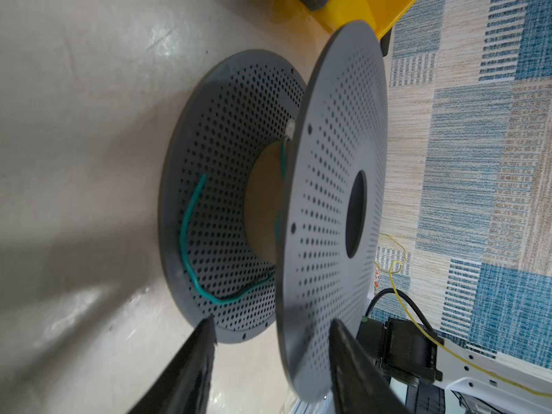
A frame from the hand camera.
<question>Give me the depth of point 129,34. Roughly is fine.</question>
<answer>about 85 mm</answer>
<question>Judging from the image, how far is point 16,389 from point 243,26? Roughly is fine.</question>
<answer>about 178 mm</answer>
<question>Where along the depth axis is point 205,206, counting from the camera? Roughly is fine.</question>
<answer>about 125 mm</answer>
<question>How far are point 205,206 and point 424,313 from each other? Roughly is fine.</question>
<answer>about 789 mm</answer>
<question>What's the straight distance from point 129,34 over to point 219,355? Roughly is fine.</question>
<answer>about 170 mm</answer>
